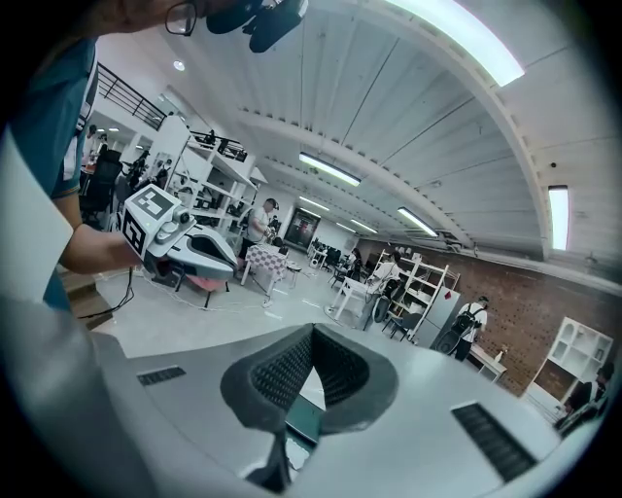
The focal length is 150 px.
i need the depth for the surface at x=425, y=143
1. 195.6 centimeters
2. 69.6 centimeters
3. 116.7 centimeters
1.
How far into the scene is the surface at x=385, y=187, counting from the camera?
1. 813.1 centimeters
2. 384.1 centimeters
2.
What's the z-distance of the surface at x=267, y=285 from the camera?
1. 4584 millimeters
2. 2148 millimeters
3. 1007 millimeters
1.
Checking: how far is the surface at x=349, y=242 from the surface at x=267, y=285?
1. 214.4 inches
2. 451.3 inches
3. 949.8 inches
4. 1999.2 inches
1.
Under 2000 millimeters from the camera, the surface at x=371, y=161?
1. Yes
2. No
2.
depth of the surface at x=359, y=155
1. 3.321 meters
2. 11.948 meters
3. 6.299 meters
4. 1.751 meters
1.
